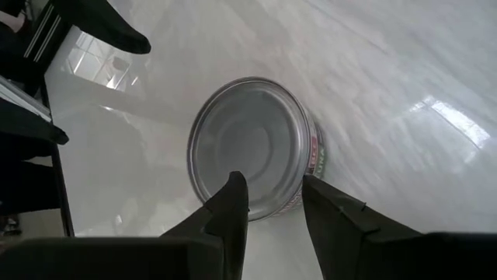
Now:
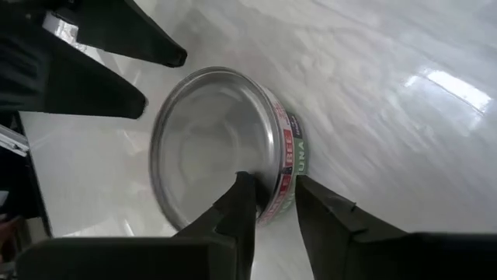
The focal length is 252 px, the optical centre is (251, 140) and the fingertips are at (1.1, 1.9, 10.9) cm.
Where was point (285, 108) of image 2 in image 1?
[313, 119]
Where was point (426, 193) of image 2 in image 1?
[420, 205]
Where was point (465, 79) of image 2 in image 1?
[466, 114]
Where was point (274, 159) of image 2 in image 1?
[301, 160]
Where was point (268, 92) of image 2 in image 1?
[303, 105]
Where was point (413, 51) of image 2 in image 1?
[423, 85]
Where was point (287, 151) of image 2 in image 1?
[312, 155]
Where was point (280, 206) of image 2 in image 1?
[298, 199]
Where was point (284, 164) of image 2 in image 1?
[309, 165]
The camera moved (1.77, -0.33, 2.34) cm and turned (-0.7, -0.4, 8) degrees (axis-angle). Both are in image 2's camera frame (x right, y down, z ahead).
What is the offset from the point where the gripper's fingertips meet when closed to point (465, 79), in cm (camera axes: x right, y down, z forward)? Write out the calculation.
Match in image 1: (466, 114)
Lens distortion: small
Corrected for the turn = (466, 114) rotated by (0.7, 0.4, -8) degrees = (464, 81)
Disparity in y = 81 - 79 = 2 px, too small to triangulate
Depth ≈ 9.4 cm
Right of the camera = (x - centre x) * depth / focal length = (465 - 251) * 9.4 / 252 = 8.0 cm
Down from the camera = (y - centre y) * depth / focal length = (79 - 140) * 9.4 / 252 = -2.3 cm
From the fingertips = (right, down, depth) - fingertips = (8.0, -2.3, 9.4) - (1.1, 1.9, 10.9) = (6.9, -4.2, -1.5) cm
Between the fingers? no
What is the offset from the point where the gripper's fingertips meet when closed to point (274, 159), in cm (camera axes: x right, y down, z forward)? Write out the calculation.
Match in image 1: (301, 160)
Lens distortion: small
Corrected for the turn = (301, 160) rotated by (0.7, 0.4, -8) degrees = (305, 150)
Disparity in x = 305 - 274 = 31 px
Pixels from centre = 305 - 251 = 54 px
Depth = (focal length * move right - pixels from centre * move ahead) / disparity = (252 * 1.77 - 54 * 2.34) / 31 = (446.04 - 126.36) / 31 = 319.68 / 31 = 10.3 cm
Right of the camera = (x - centre x) * depth / focal length = (274 - 251) * 10.3 / 252 = 0.9 cm
Down from the camera = (y - centre y) * depth / focal length = (159 - 140) * 10.3 / 252 = 0.8 cm
From the fingertips = (right, down, depth) - fingertips = (0.9, 0.8, 10.3) - (1.1, 1.9, 10.9) = (-0.2, -1.1, -0.6) cm
Between the fingers? maybe
